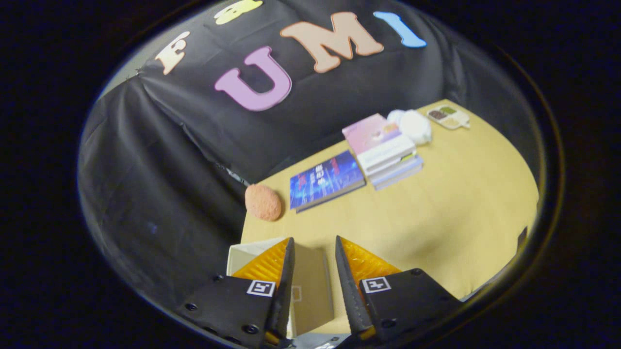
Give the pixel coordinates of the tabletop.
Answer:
(451, 203)

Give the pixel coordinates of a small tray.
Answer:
[449,116]

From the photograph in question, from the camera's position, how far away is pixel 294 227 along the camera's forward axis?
1.676 ft

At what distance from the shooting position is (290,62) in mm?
437

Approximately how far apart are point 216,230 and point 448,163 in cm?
96.4

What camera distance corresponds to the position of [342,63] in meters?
0.44

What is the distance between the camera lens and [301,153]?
81.8 cm

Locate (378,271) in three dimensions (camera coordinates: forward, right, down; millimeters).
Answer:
(82, 43, 69)

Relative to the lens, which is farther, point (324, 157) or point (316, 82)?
point (324, 157)

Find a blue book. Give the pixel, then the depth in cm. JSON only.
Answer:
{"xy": [325, 180], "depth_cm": 53.2}

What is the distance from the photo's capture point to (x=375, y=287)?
60 millimetres

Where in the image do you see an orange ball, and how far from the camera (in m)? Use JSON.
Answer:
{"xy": [263, 202], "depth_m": 0.545}

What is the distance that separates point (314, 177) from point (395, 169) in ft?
0.93

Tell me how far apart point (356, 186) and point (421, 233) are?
25.1 centimetres

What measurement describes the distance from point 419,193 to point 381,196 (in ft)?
0.37

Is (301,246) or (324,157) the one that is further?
(324,157)

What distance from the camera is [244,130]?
0.68 metres

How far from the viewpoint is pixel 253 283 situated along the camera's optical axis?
6.5 centimetres

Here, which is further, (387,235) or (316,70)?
(316,70)

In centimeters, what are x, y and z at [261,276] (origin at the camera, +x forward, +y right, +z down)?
(8.0, -3.4, 7.0)

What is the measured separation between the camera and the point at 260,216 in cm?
53.0

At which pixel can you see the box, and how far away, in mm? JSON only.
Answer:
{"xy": [310, 286], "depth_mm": 254}
